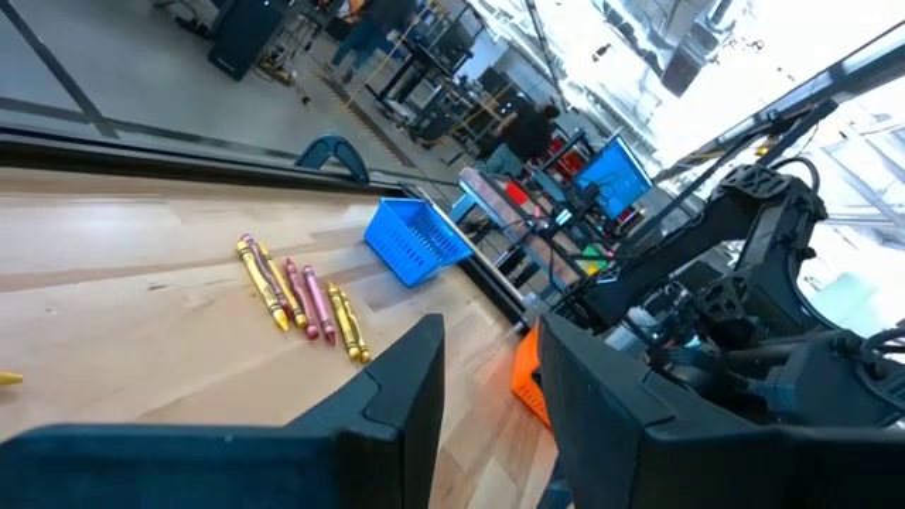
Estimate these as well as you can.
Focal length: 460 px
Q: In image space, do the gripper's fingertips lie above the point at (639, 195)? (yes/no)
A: no
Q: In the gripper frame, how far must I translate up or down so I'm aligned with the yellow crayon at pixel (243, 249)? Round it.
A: down by 0.07 m
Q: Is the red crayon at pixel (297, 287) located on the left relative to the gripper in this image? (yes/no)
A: yes
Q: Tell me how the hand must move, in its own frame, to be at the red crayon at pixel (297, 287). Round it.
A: left by 0.15 m; down by 0.10 m; forward by 0.26 m
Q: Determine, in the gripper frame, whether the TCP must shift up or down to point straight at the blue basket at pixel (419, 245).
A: down
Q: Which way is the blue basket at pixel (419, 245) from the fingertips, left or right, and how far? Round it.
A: left by 0.06 m
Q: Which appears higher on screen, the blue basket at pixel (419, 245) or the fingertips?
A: the blue basket at pixel (419, 245)
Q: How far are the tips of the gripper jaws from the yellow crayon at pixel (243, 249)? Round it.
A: ~0.33 m
